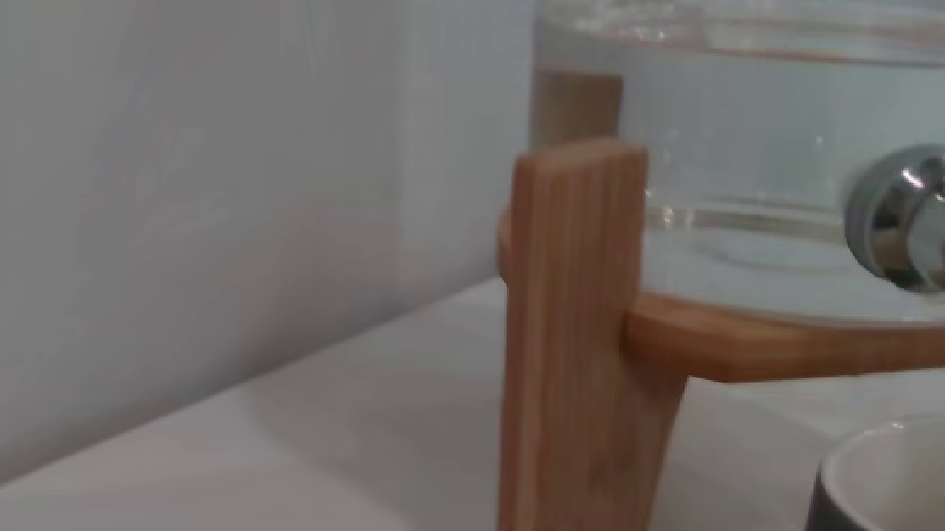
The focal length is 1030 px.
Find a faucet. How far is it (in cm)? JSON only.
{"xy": [906, 216], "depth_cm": 22.8}
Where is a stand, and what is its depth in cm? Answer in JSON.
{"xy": [570, 345], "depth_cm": 24.4}
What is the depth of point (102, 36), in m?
0.360
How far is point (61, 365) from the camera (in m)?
0.377
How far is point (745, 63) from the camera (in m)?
0.244
